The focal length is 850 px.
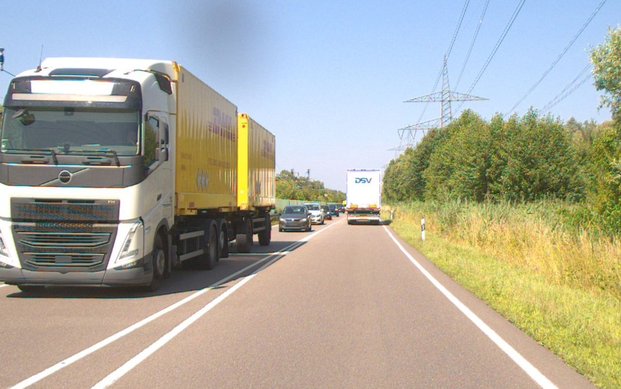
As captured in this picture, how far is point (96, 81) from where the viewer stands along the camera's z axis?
15481 millimetres

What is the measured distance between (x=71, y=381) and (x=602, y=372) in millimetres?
4701

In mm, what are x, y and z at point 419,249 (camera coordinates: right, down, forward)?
(3628, 1760, 27948)

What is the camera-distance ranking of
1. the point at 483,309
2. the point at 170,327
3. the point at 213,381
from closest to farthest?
the point at 213,381 < the point at 170,327 < the point at 483,309

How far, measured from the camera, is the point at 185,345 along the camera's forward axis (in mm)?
9347

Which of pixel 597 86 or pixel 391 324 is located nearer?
pixel 391 324

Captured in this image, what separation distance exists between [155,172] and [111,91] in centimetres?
154

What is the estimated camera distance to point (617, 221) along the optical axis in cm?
2118

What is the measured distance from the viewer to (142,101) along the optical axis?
14.9 meters

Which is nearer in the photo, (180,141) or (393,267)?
(180,141)

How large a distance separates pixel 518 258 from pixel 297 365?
13.8 m

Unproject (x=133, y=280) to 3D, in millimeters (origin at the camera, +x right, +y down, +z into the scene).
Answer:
(-3011, 1396, 14759)

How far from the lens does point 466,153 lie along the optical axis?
48.5 m

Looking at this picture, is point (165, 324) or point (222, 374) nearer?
point (222, 374)

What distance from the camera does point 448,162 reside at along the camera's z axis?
5683 cm

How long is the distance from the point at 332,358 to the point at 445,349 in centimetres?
137

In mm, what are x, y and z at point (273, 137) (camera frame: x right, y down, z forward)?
(-1386, -2045, 32454)

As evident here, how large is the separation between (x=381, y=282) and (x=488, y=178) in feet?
105

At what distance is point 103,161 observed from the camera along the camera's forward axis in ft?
48.4

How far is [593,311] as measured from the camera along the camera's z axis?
10648 mm

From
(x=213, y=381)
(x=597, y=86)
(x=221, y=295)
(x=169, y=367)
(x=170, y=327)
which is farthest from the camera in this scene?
(x=597, y=86)

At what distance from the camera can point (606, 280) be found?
13.3 metres

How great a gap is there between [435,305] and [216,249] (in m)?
8.51
